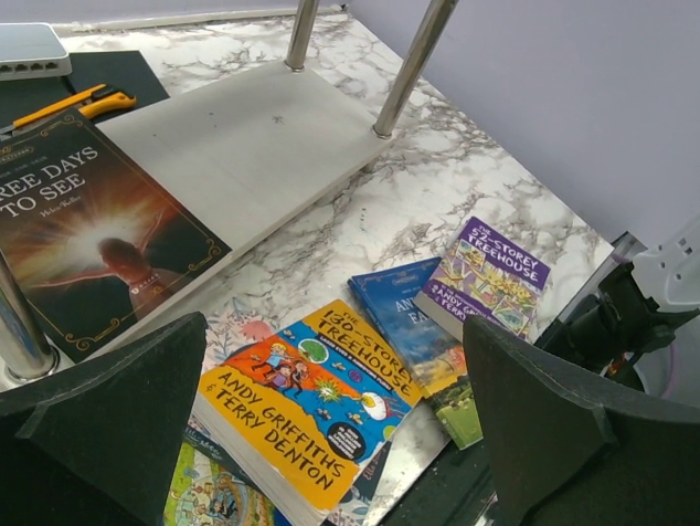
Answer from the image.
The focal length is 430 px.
For the log: distance between point (81, 46) and point (265, 469) in centimeters? Reply in plain English.
Straight line: 61.2 centimeters.
Which object, point (265, 469) or point (81, 46), has more distance to the camera? Reply in plain English.
Point (81, 46) is more distant.
I need the actual distance from point (194, 258) to point (510, 297), not the on-screen one. Measure in centimeters. Reply in plain English.
It's about 37.5 centimeters.
